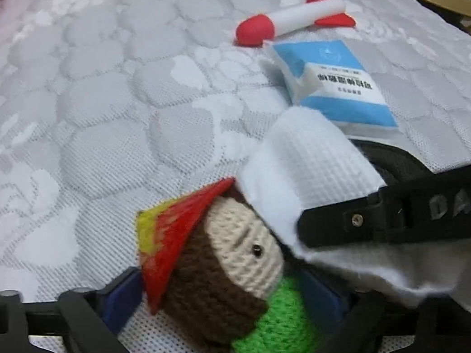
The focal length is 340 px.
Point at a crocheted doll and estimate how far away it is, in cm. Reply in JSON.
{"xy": [211, 263], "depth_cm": 12.6}
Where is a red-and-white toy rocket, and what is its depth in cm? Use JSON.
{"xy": [324, 8], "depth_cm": 35.7}
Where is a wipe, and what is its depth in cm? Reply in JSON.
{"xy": [324, 77], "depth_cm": 23.6}
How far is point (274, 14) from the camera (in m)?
0.328
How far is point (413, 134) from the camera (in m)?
0.279
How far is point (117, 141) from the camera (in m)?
0.256
